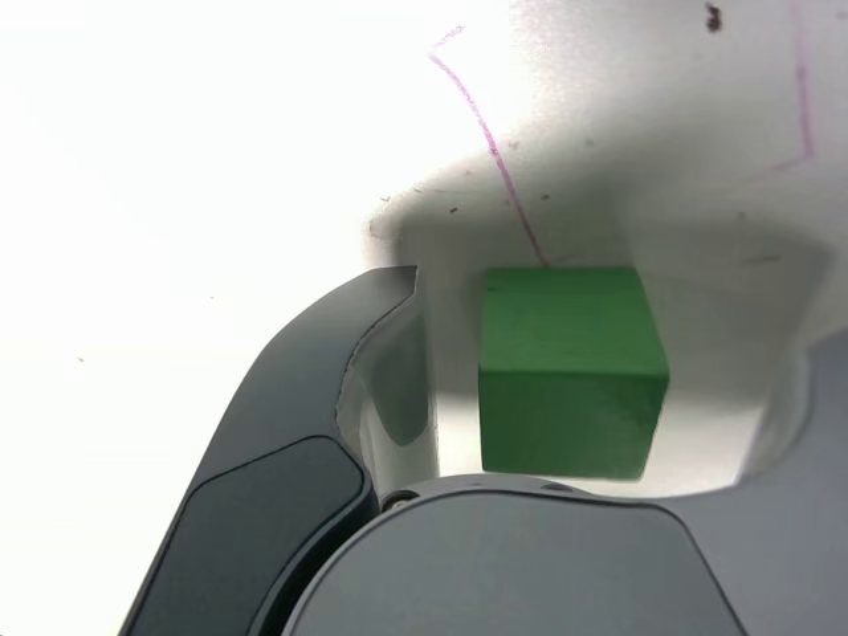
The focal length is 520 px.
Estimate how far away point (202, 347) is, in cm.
17.9
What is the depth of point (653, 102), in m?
0.11
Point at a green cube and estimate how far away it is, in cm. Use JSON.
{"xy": [573, 358], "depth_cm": 11.2}
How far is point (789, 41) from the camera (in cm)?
10.0
